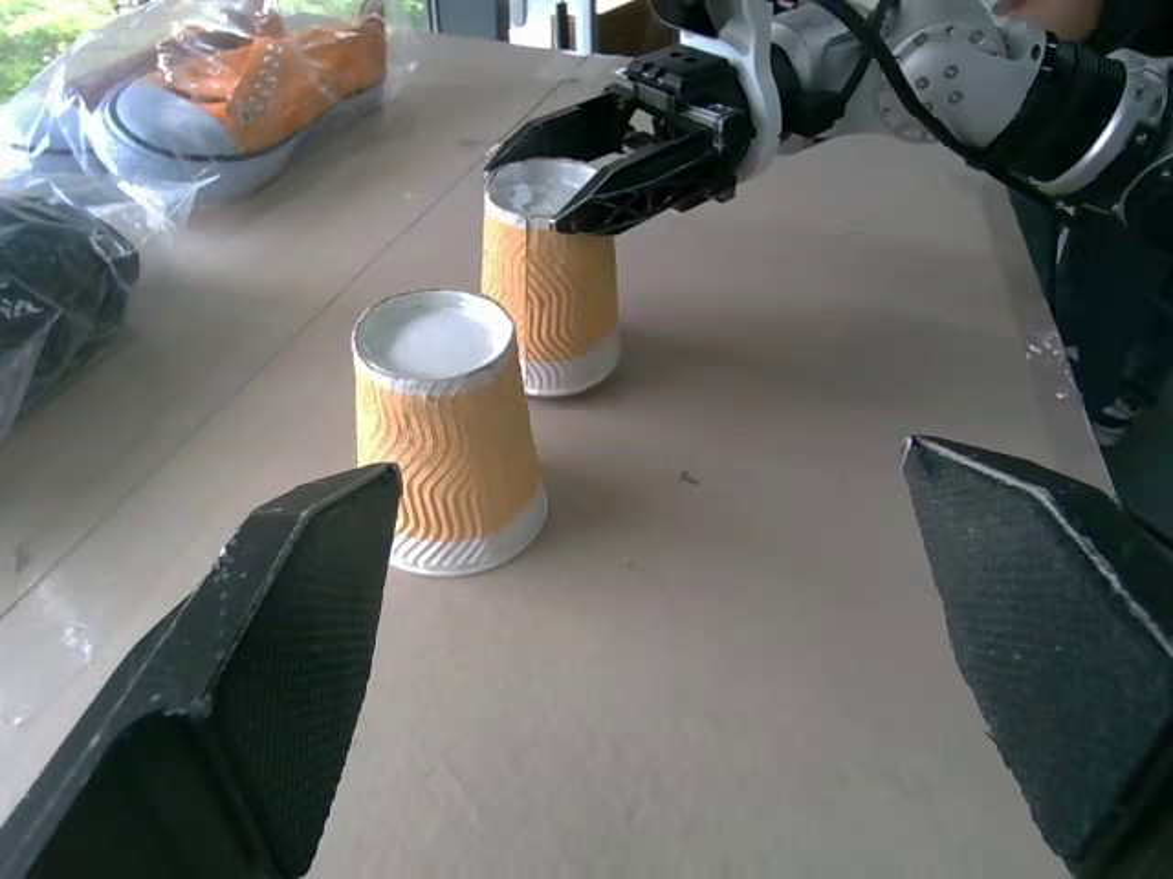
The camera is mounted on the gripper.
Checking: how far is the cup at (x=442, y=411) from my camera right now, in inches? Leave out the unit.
9
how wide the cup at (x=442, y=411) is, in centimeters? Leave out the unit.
6
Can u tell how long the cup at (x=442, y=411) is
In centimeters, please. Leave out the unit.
10
